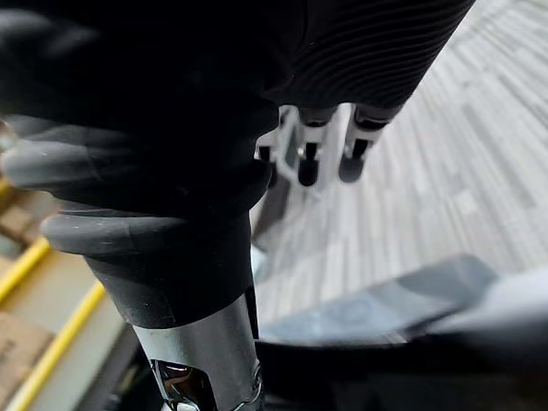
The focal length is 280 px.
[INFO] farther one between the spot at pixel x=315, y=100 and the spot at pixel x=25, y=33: spot at pixel x=315, y=100
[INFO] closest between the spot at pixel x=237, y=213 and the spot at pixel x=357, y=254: spot at pixel x=237, y=213
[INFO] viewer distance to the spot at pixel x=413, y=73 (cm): 7.7
